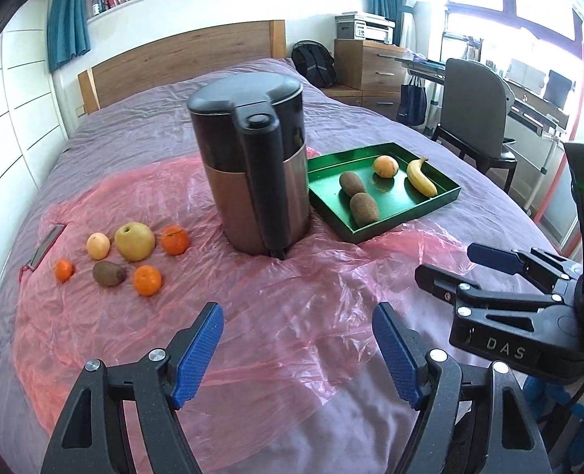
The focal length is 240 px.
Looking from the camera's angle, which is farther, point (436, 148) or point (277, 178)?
point (436, 148)

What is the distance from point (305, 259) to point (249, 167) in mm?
170

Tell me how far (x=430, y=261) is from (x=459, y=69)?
1.142 meters

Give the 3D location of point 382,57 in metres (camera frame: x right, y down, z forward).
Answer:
(0.674, -1.364, 1.375)

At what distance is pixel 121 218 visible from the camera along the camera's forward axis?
1.325 ft

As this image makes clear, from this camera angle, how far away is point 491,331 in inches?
2.83

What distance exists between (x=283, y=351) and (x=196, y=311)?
0.398 feet

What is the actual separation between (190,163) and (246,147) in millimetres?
411

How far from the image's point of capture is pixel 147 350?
0.240 meters

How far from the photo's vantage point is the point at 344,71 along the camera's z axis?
1.587 m

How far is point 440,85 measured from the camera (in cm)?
139.3

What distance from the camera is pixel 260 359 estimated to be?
23.2cm

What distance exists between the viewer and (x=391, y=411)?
0.625 ft

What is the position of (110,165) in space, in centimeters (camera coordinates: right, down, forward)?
(-58.2, -23.1, 59.5)

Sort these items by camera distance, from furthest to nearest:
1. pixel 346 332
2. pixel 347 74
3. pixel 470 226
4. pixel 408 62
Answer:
1. pixel 347 74
2. pixel 408 62
3. pixel 470 226
4. pixel 346 332

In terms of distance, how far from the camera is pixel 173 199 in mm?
428

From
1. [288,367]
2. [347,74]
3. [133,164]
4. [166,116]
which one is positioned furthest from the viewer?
[347,74]

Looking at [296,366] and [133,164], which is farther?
[133,164]

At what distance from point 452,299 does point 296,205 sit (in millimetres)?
235

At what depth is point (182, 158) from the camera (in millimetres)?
537

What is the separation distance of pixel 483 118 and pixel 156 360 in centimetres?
132.0

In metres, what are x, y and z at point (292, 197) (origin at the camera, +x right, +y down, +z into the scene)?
(0.001, -0.050, 0.304)

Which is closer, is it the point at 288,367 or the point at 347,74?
the point at 288,367
